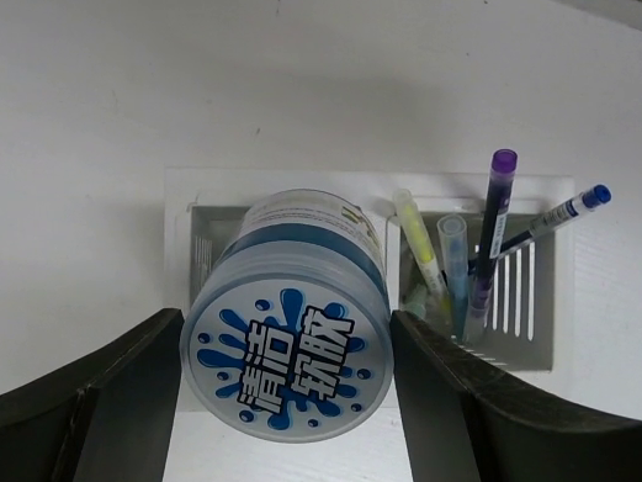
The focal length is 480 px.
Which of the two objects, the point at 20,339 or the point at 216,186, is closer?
the point at 216,186

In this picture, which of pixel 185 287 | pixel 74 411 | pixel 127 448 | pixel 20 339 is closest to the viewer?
pixel 74 411

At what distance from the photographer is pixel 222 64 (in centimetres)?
33.6

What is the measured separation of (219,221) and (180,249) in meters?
0.03

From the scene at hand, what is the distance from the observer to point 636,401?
36.5 centimetres

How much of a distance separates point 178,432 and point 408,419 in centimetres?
25.5

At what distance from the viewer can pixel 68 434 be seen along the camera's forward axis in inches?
2.87

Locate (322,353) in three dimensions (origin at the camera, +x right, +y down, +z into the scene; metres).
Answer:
(0.000, 0.031, 0.132)

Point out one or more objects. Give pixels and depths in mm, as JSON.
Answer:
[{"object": "white slatted organizer", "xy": [182, 228], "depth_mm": 207}, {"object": "round blue-and-white roll", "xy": [285, 361], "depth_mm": 133}]

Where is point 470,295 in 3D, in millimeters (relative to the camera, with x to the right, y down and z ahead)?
(76, 28, 249)

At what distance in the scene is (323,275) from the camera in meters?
0.13

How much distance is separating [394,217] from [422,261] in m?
0.03

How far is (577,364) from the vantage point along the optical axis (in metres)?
0.36

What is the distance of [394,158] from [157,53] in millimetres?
179

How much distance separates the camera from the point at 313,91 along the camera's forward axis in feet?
1.12

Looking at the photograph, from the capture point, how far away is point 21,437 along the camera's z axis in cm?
6.1

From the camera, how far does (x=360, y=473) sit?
1.118 feet

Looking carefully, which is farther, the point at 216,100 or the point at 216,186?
the point at 216,100
